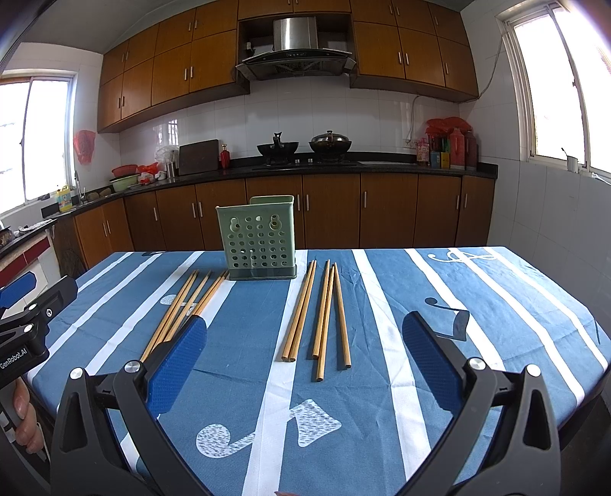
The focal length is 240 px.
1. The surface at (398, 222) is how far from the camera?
1.54 meters
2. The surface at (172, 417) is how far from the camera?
0.16 meters
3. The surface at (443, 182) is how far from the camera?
1.41 meters
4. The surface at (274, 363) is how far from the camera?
0.25 meters
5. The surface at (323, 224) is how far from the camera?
1.57 meters
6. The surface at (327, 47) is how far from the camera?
1.53 meters
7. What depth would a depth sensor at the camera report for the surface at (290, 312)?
0.34 meters
